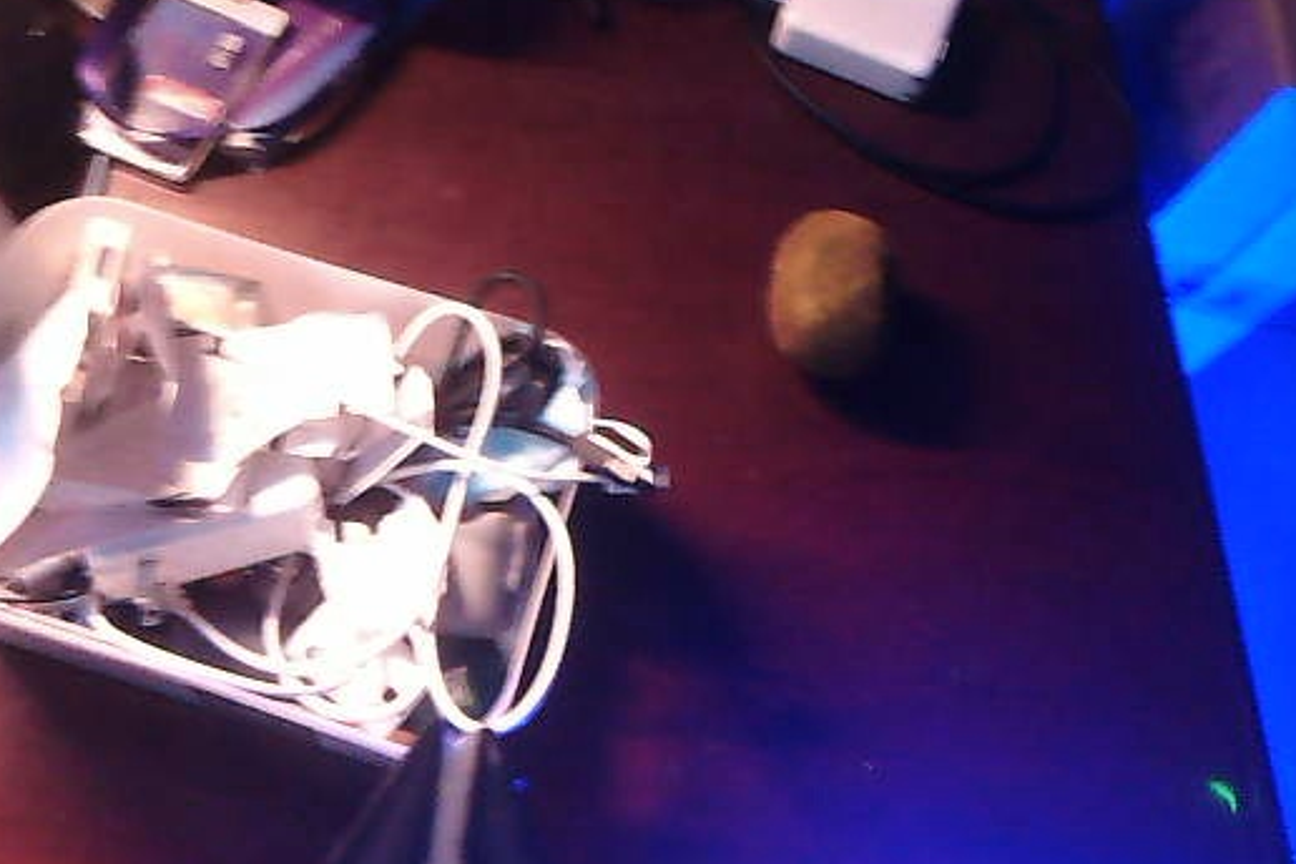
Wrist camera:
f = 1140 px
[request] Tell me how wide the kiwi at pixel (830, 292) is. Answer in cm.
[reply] The breadth of the kiwi at pixel (830, 292) is about 5.1 cm.
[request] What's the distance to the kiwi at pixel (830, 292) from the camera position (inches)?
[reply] The camera sees the kiwi at pixel (830, 292) at a depth of 18.4 in.
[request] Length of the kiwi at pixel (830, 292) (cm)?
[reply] At its longest, the kiwi at pixel (830, 292) measures roughly 7.3 cm.
